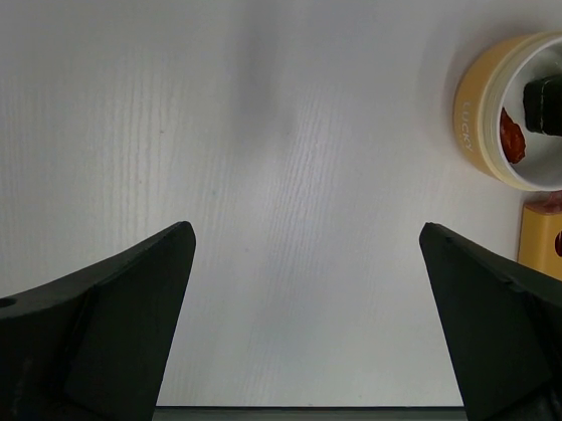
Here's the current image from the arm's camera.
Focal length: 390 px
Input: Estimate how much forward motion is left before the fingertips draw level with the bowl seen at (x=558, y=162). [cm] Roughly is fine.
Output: 13 cm.
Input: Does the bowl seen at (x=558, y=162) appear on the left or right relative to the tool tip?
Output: Right.
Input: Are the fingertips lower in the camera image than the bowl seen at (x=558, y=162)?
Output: Yes.
